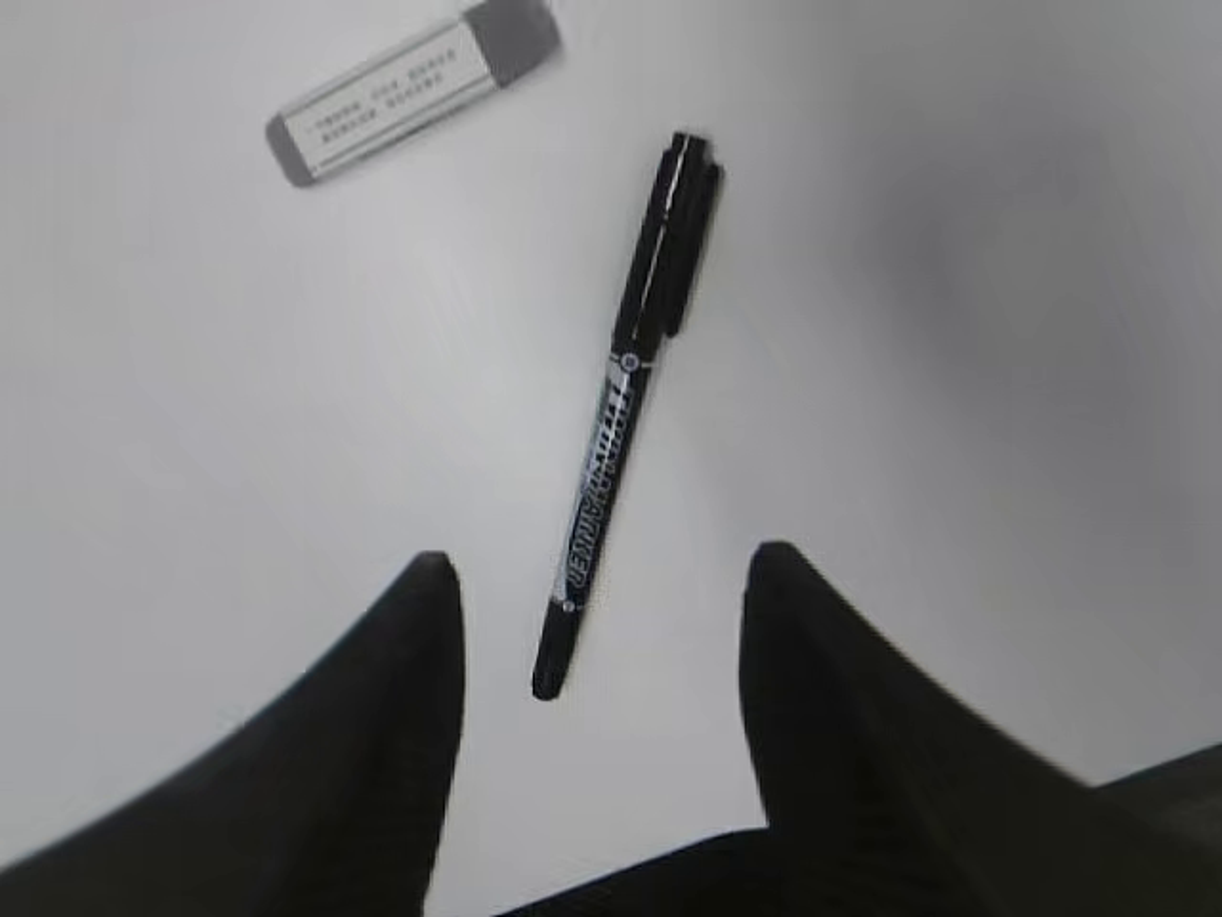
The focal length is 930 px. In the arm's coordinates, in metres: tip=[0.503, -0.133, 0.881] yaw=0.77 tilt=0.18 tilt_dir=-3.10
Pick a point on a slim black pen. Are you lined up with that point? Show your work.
Slim black pen: pixel (615, 409)
Where the gripper would land: (655, 397)
Offset right in the image ~ -0.008 m
Offset up in the image ~ 0.000 m
Image right, in the arm's axes = (cos(yaw), sin(yaw)) = (cos(0.77), sin(0.77)) = (0.718, 0.696)
Image up, in the arm's axes = (-sin(yaw), cos(yaw)) = (-0.696, 0.718)
Move = offset right * image right + offset up * image up = -0.008 * (0.718, 0.696) + 0.000 * (-0.696, 0.718) = (-0.006, -0.006) m
Goal = tip + move = (0.503, -0.133) + (-0.006, -0.006) = (0.497, -0.139) m
Length of the move = sqrt((-0.006)**2 + (-0.006)**2) = 0.008 m
Lined up (within 0.02 m)? 0.008 < 0.02, so yes
